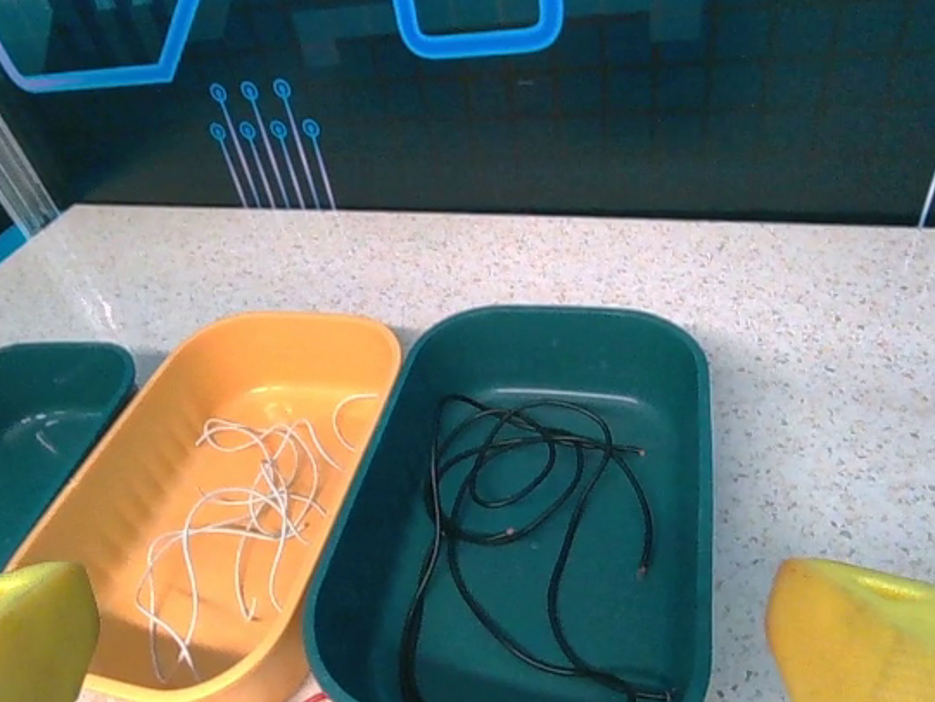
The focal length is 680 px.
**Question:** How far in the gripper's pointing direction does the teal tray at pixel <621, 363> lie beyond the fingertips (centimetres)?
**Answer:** around 29.0 centimetres

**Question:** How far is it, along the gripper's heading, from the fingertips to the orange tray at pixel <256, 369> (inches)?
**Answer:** around 14.0 inches

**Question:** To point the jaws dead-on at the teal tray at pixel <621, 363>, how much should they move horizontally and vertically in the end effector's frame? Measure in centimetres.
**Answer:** right 11.8 centimetres, down 11.6 centimetres

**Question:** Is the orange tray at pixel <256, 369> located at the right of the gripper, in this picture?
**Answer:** no

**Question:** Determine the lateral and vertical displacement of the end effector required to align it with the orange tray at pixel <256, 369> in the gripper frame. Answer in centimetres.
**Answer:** left 11.8 centimetres, down 15.5 centimetres

